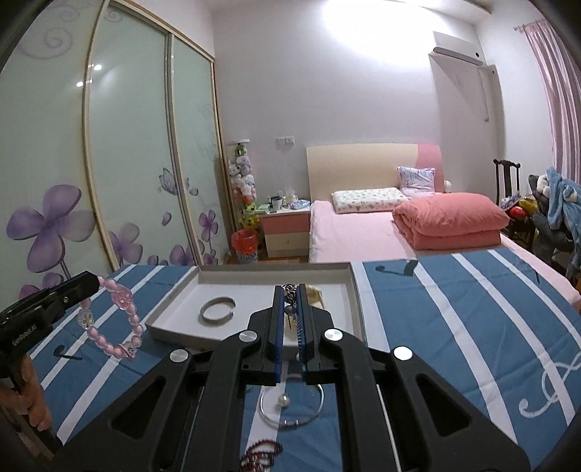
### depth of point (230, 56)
1.854 metres

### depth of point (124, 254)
0.957 metres

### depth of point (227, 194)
2.368 metres

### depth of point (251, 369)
0.064 metres

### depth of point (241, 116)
2.108 metres

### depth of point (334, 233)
1.469 metres

